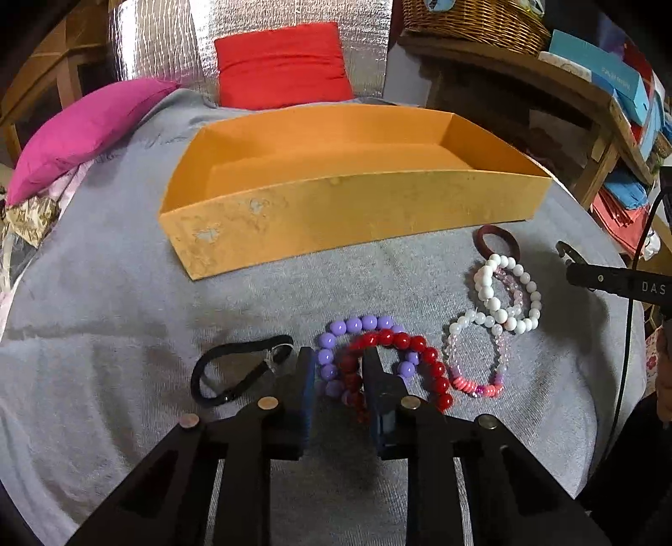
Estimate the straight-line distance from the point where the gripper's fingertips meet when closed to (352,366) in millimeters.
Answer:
11

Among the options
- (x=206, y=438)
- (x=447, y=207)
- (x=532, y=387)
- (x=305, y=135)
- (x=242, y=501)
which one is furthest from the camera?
(x=305, y=135)

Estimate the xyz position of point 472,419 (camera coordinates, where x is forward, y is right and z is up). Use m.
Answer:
(0.116, 0.077, -0.074)

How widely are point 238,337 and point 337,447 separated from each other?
0.284 feet

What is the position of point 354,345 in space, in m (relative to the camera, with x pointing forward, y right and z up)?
(0.138, 0.010, -0.031)

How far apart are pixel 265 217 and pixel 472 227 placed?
185 millimetres

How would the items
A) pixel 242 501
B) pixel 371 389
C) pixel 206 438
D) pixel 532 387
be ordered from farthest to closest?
pixel 532 387, pixel 371 389, pixel 206 438, pixel 242 501

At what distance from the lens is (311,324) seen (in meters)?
0.15

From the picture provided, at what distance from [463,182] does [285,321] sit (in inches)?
6.49

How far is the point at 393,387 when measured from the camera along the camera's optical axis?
84mm

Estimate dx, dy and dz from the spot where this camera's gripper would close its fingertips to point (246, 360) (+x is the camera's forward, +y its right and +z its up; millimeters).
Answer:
(10, -52, -7)

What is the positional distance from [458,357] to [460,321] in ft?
0.08

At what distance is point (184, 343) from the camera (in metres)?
0.14

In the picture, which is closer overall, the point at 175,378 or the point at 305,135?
the point at 175,378

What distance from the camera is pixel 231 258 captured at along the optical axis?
16.9cm

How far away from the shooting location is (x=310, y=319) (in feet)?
0.51

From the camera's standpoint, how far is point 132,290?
0.551 feet

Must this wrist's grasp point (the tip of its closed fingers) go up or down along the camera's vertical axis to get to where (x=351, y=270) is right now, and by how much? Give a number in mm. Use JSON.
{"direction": "up", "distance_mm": 47}

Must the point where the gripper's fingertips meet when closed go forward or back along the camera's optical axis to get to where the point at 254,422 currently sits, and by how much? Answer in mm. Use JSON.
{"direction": "back", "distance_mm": 64}

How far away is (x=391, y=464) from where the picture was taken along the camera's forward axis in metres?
0.11

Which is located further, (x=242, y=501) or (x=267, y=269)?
(x=267, y=269)

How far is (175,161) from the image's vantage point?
0.31 m

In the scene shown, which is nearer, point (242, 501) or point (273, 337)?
point (242, 501)

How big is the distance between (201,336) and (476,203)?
238 millimetres

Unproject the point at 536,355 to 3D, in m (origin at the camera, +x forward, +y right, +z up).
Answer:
(0.137, 0.143, -0.048)

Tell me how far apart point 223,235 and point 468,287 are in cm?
17.4

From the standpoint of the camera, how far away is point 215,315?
0.518 ft
